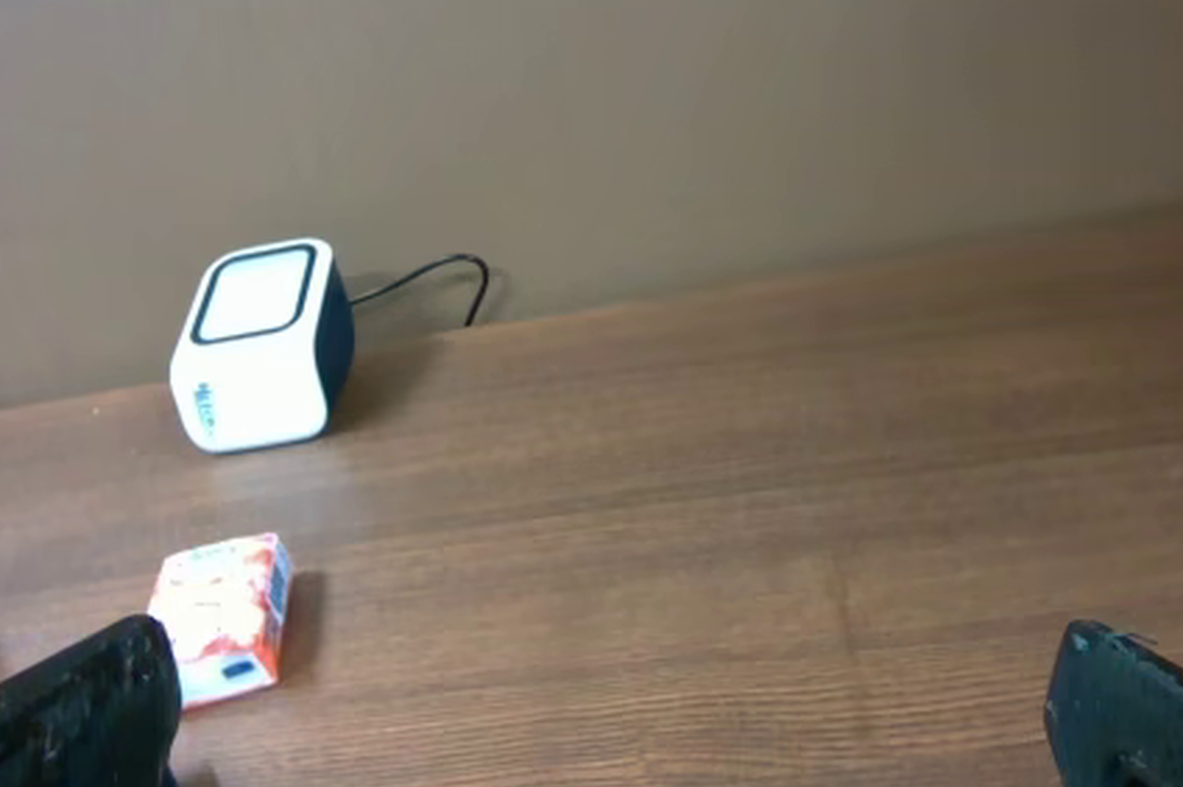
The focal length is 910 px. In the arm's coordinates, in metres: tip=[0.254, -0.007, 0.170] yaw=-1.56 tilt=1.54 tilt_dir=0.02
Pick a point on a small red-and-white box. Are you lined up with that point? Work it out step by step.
Small red-and-white box: at (221, 581)
Spot straight below the gripper: below the picture
Error right in the picture ≈ -0.198 m
Error up in the picture ≈ 0.223 m
Picture right, in the arm's axes = (cos(yaw), sin(yaw)) = (cos(-1.56), sin(-1.56)) = (0.011, -1.000)
Picture up, in the arm's axes = (-sin(yaw), cos(yaw)) = (1.000, 0.011)
Move = error right × picture right + error up × picture up = -0.198 × (0.011, -1.000) + 0.223 × (1.000, 0.011) = (0.221, 0.200) m
New position = tip + move = (0.254, -0.007) + (0.221, 0.200) = (0.475, 0.193) m
Length of the move = √(0.221² + 0.200²) = 0.298 m
Lined up (within 0.02 m)? 0.298 ≥ 0.02, so no
